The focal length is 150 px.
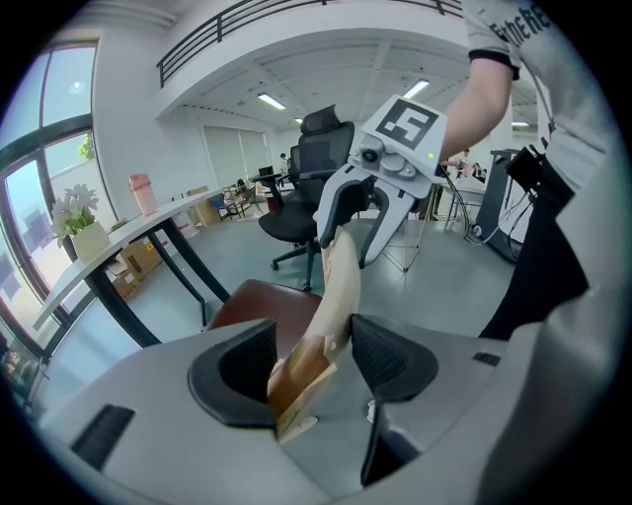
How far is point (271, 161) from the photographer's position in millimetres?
5484

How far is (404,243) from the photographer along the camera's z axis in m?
1.39

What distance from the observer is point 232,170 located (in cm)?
383.7

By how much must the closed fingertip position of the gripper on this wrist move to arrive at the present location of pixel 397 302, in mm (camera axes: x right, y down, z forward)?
(537, 297, 736)

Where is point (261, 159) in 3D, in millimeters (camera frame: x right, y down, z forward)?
(-2038, -3521, 5171)

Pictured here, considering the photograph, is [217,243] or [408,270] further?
[217,243]

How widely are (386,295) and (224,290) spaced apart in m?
1.00

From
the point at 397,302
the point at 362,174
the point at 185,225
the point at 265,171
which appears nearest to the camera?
the point at 362,174

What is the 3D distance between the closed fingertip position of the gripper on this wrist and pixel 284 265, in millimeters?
1256

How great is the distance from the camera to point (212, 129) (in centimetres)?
280.1

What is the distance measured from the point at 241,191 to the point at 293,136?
3.08 m

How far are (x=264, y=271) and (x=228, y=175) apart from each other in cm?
391.9

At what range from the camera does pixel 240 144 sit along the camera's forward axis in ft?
12.96

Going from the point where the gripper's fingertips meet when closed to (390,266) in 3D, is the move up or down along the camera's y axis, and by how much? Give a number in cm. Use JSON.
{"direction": "down", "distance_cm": 10.2}

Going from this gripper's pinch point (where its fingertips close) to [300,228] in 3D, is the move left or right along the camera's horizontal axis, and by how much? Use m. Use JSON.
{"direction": "left", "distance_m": 0.079}

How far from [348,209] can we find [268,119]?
6.41 metres

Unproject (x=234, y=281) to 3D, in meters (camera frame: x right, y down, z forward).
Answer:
(-0.708, 0.305, 1.233)

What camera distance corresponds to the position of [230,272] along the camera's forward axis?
1362mm

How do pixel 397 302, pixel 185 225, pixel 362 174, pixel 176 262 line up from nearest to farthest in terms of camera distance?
pixel 362 174 → pixel 397 302 → pixel 176 262 → pixel 185 225

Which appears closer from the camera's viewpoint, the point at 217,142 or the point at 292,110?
the point at 217,142

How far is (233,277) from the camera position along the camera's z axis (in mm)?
1285

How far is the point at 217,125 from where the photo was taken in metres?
2.87

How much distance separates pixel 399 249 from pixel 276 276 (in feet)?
3.89

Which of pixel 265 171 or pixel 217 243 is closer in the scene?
pixel 217 243

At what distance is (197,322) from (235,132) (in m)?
5.25

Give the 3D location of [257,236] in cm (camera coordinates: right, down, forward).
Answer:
(-79.0, -16.9, 202.8)

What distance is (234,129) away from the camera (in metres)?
3.56
